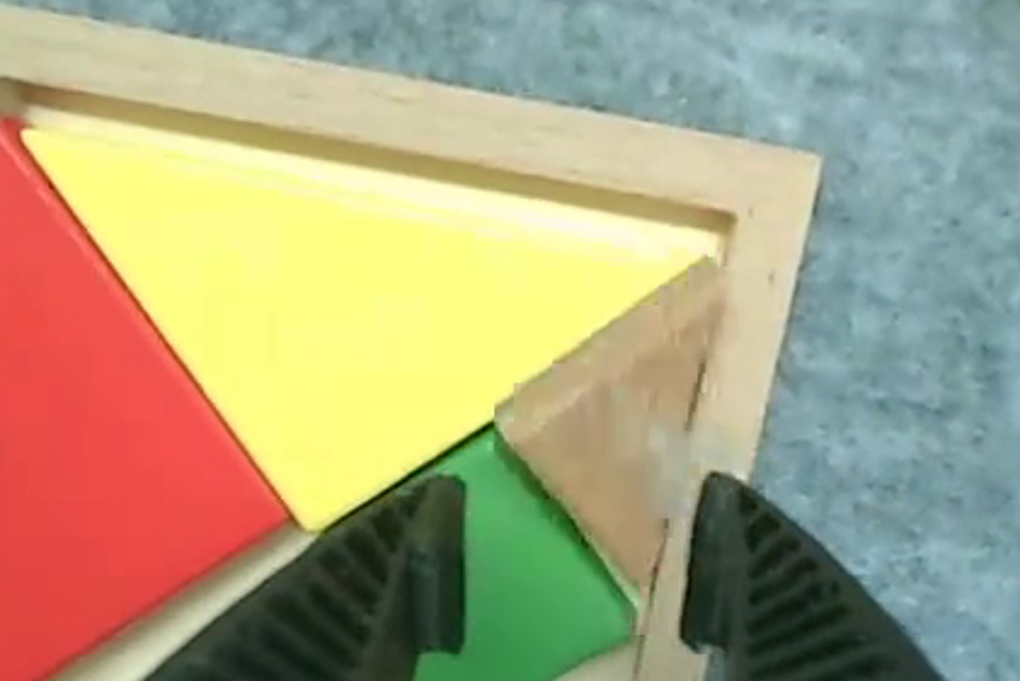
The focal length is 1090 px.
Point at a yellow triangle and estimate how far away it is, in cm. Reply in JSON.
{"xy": [354, 311], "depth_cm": 15.0}
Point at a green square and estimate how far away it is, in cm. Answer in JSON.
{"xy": [548, 609], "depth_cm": 15.4}
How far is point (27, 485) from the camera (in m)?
0.16
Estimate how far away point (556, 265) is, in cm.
14.7
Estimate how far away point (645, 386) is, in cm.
14.7
